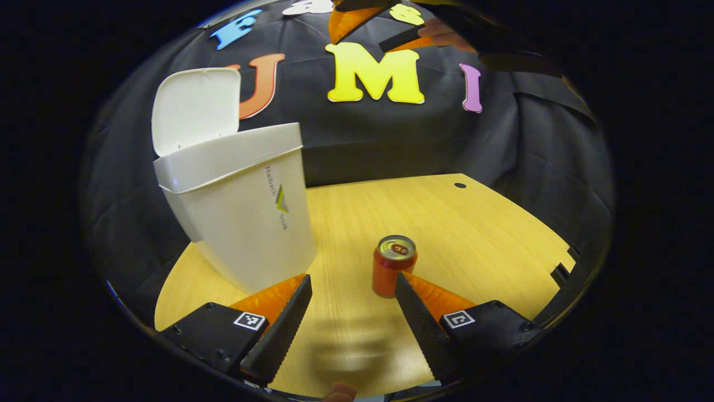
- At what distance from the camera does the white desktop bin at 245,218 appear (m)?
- About 0.172 m.
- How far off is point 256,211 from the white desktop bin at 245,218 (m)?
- About 0.018 m.
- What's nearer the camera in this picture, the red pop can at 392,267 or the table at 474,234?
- The red pop can.
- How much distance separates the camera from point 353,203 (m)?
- About 0.557 m.
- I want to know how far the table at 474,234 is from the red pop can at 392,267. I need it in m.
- About 0.296 m.
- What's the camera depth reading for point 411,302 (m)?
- About 0.099 m.
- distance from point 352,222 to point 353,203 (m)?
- About 0.107 m.
